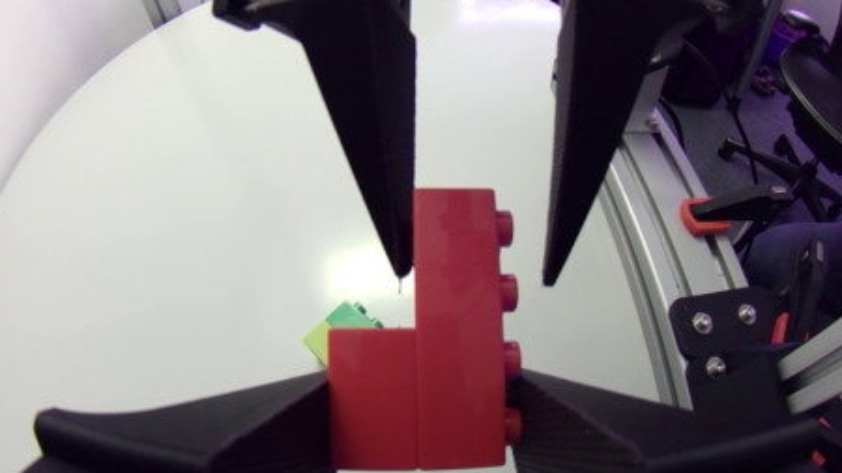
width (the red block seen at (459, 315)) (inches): 0.7
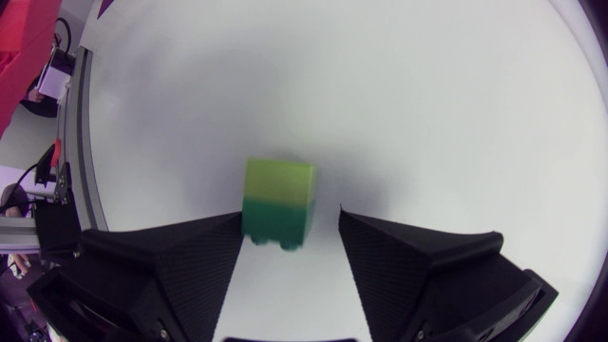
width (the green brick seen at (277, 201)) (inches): 1.3
